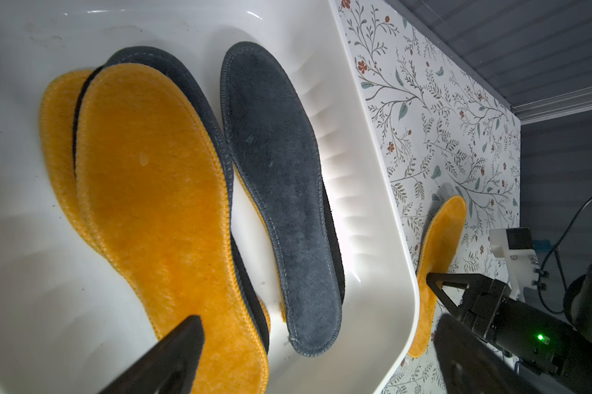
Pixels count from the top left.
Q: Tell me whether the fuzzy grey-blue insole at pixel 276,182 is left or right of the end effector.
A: Confirmed: left.
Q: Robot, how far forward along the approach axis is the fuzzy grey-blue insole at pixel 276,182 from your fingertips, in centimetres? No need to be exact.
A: 12 centimetres in the pointing direction.
